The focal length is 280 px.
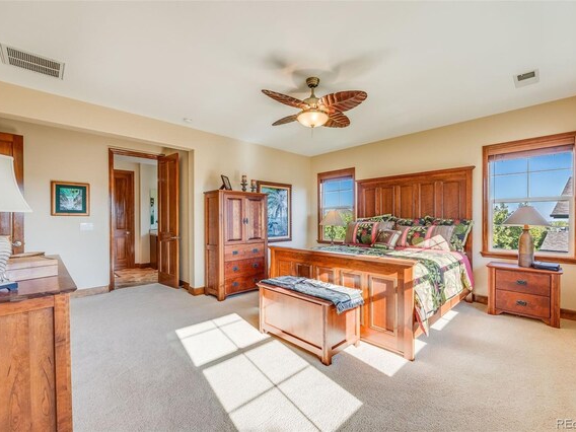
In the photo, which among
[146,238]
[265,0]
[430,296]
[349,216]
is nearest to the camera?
[265,0]

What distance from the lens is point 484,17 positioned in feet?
6.63

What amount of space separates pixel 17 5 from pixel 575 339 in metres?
5.51

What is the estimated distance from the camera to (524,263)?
325 centimetres

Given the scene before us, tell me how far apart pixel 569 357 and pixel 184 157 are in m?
5.49

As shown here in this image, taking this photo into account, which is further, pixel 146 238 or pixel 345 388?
pixel 146 238

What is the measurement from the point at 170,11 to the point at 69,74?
5.33ft

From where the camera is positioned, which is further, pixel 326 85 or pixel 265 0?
pixel 326 85

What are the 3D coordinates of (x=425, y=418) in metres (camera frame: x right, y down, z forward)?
(0.86, 1.26, 1.72)

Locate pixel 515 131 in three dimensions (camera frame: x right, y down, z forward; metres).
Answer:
(3.10, -1.15, 3.72)

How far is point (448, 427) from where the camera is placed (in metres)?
1.64

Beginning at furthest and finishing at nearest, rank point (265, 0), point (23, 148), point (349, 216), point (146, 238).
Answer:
point (146, 238)
point (349, 216)
point (23, 148)
point (265, 0)

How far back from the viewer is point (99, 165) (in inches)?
187

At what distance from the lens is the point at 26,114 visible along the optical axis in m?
3.20

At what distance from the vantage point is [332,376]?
2.17 meters

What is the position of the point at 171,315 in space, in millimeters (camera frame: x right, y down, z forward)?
(-1461, 1263, 3596)

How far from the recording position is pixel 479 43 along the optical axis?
2306 millimetres

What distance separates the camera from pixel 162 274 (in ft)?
17.5

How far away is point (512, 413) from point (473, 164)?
3.36 metres

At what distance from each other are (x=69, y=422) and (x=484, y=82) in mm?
4312

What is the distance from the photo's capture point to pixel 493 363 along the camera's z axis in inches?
90.8

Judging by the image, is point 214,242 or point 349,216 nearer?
point 214,242

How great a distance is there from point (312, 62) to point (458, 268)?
296 cm
